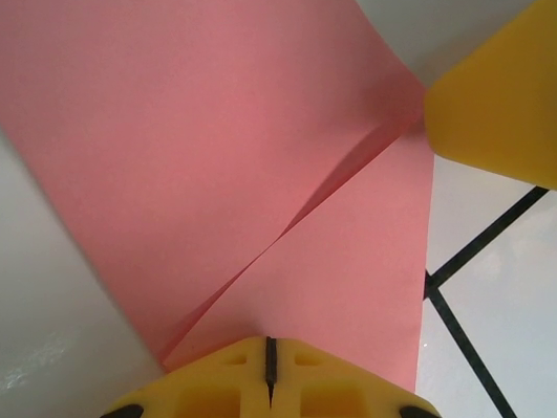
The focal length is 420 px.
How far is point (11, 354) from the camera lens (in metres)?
0.081

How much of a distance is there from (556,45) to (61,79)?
0.311ft

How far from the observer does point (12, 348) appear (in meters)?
0.081

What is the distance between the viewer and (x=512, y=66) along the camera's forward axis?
73mm

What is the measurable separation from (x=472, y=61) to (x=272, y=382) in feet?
0.241

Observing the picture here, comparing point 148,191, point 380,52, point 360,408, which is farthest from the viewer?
point 380,52

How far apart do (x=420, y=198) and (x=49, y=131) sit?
0.311 ft

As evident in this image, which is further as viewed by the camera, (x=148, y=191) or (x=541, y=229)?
(x=541, y=229)

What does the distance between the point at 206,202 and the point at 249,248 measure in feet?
0.049

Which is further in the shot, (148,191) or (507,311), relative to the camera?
(507,311)

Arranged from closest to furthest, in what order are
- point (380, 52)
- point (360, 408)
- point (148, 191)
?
point (360, 408), point (148, 191), point (380, 52)

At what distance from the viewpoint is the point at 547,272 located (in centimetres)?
12.8

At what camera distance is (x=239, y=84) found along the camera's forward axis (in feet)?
0.342

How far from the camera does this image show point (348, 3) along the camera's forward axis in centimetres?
11.8

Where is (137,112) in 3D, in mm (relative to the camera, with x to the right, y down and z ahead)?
(-33, -22, 95)

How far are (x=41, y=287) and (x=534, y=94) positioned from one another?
9.9 centimetres

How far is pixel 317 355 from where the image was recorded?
3.20 inches

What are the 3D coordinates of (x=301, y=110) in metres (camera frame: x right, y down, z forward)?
(0.006, -0.026, 0.109)

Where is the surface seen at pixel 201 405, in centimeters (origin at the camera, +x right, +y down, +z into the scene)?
(-1.4, 3.5, 7.2)

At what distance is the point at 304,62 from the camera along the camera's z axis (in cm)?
11.1

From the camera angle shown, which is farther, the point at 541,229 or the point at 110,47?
the point at 541,229

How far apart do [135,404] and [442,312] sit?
84mm

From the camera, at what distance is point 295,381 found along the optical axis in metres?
0.071
